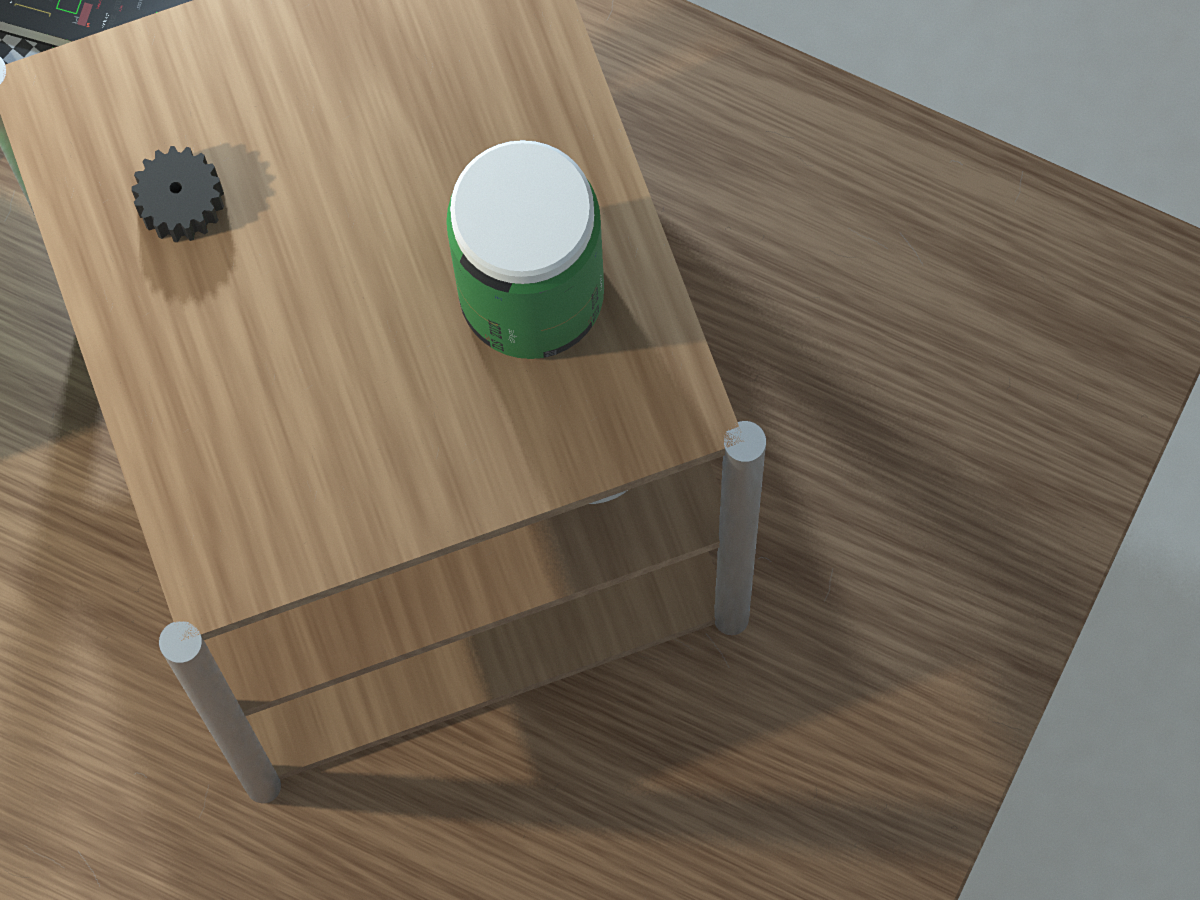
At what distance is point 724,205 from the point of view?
2372 mm

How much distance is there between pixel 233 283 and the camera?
1940 mm

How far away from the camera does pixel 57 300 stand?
2363 mm

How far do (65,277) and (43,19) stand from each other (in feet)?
1.587

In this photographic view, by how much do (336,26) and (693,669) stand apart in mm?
510

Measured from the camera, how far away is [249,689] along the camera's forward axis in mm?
2086

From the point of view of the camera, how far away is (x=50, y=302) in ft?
7.753

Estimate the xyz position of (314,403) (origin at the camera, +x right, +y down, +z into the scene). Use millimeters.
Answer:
(-142, -23, 1923)

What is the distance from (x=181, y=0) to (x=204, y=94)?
1.430 ft

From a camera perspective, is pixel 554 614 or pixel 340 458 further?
pixel 554 614

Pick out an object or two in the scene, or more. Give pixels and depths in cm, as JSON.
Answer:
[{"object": "gear", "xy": [178, 194], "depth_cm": 193.1}]

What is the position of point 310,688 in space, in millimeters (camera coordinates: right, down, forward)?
(-156, 129, 2088)

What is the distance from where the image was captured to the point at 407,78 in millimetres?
1966

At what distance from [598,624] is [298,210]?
0.436 metres

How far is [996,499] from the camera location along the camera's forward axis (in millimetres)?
2321

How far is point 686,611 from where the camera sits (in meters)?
2.293

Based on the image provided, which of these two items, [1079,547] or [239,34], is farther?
[1079,547]
